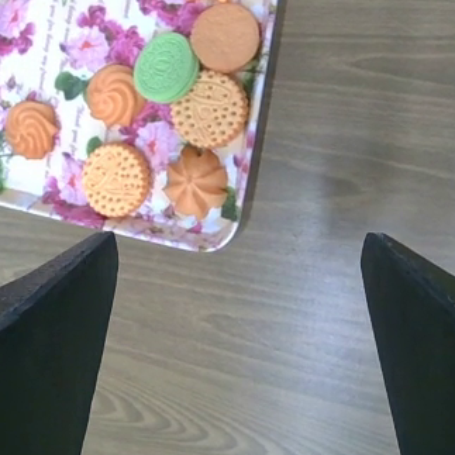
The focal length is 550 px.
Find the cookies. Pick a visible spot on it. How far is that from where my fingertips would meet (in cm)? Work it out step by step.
Where the fingertips would meet: at (233, 252), depth: about 14.9 cm
Cookies: at (165, 66), depth: about 33.3 cm
Ahead = object depth - fingertip depth = 33.3 - 14.9 = 18.4 cm
Right of the fingertips: about -4.2 cm
Down from the fingertips: about -9.1 cm
Total distance = sqrt(ahead^2 + right^2 + down^2) = sqrt(18.4^2 + (-4.2)^2 + (-9.1)^2) = 21.0 cm
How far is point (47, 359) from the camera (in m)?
0.102
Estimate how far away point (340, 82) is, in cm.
32.0
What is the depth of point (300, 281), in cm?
33.2
